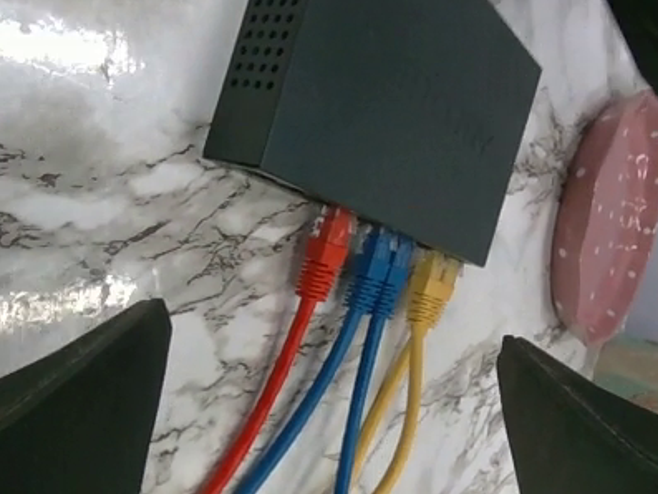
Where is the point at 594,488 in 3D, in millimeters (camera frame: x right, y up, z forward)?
(39, -36, 92)

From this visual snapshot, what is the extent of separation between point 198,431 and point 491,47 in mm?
187

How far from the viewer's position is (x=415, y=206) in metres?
0.24

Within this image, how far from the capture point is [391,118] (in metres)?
0.22

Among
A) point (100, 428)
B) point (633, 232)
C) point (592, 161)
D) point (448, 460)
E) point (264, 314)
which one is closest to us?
point (100, 428)

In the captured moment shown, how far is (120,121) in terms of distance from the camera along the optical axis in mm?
174

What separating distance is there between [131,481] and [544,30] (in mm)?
326

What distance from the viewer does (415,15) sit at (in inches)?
8.69

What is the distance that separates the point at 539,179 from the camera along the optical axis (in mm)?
395

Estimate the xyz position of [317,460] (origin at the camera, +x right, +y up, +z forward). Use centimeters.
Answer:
(-0.5, -9.1, 27.6)

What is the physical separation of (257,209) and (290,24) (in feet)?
0.20

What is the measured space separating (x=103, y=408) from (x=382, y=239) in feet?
0.49

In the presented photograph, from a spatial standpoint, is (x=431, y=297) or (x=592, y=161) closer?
(x=431, y=297)

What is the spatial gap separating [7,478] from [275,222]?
151 mm

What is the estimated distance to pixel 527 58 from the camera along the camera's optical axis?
0.29 metres

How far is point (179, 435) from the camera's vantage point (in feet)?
0.69

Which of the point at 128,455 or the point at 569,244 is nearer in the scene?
the point at 128,455

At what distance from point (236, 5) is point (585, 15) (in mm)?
287

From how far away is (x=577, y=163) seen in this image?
0.42 m

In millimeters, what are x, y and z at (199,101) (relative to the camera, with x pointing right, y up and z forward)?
(-37, 42, 192)

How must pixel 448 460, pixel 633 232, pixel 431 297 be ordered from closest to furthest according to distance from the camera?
pixel 431 297 < pixel 448 460 < pixel 633 232

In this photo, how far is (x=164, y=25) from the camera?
0.18 meters

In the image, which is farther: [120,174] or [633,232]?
[633,232]
